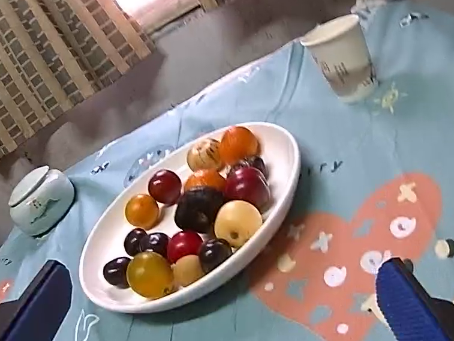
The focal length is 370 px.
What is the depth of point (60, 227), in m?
0.573
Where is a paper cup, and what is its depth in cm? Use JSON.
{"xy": [336, 43], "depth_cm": 36.2}
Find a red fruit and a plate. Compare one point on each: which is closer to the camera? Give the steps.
Red fruit: pixel (186, 244), depth: about 30.2 cm
Plate: pixel (279, 149), depth: about 37.2 cm
Comparison: 30.2 < 37.2
Closer to the camera: red fruit
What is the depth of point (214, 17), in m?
1.090
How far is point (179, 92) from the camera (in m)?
1.210
